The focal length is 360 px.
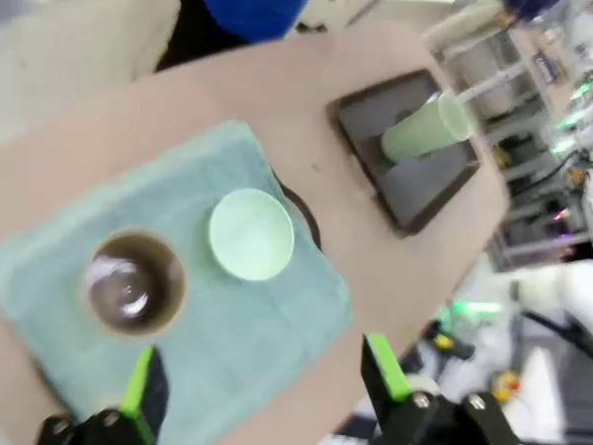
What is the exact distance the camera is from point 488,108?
2735 millimetres

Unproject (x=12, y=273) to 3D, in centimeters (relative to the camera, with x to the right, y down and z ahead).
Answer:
(-33.0, 5.6, 32.9)

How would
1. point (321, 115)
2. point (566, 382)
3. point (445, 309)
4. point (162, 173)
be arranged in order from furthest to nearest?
1. point (566, 382)
2. point (445, 309)
3. point (321, 115)
4. point (162, 173)

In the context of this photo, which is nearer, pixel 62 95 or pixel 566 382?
pixel 62 95

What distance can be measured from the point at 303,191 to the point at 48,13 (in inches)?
60.58

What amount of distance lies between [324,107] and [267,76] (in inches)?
4.59

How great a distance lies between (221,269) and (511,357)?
107.4cm

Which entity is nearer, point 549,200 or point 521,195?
point 549,200

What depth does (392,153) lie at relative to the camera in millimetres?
667

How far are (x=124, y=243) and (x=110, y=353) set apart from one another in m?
0.180

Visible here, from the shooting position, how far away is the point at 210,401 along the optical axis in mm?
415

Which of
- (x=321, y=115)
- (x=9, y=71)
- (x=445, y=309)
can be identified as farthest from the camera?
(x=9, y=71)

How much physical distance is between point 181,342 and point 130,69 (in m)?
1.317

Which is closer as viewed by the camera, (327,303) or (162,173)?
(162,173)

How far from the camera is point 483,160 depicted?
2.929ft

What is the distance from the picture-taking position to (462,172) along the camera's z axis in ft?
2.662

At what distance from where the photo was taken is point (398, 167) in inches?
27.25

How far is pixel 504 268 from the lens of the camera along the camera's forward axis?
2.361 m

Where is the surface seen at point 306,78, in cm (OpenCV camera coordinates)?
(1.8, -26.2, 62.9)

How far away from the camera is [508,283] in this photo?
2.762 ft

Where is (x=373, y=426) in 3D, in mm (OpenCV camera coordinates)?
(167, 438, 687)

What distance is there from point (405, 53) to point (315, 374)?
761 mm

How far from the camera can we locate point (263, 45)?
1.961 ft
